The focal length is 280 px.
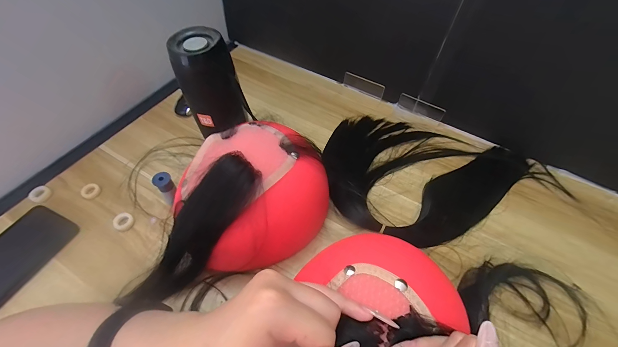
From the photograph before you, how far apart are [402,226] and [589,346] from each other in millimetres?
227

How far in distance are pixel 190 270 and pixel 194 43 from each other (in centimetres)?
25.0

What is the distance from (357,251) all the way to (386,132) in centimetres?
26.9

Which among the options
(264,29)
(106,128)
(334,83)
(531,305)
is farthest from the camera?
(264,29)

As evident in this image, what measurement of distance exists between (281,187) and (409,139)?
290 millimetres

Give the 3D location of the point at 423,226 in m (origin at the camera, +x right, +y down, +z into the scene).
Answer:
(0.156, 0.072, 0.379)

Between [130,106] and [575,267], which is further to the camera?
[130,106]

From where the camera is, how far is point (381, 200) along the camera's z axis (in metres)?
0.40

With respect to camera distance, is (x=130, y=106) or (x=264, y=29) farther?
(x=264, y=29)

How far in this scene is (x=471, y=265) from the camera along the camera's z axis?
1.146 feet

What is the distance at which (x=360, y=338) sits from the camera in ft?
0.65

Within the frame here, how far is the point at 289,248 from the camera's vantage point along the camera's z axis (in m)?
0.33

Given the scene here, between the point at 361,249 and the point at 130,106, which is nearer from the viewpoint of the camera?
the point at 361,249

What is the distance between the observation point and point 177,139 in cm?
45.9

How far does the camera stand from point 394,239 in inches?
11.40

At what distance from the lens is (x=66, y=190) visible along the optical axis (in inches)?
15.37

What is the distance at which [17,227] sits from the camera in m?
0.36

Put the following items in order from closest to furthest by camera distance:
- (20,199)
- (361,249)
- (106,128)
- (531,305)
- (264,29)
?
(361,249) < (531,305) < (20,199) < (106,128) < (264,29)

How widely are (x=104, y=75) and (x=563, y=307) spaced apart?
0.65 metres

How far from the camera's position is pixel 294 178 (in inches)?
11.70

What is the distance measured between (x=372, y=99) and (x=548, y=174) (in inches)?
12.24

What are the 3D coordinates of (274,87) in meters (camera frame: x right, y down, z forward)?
(-0.064, -0.162, 0.520)

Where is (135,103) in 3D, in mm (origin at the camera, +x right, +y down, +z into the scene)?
(-310, -126, 498)
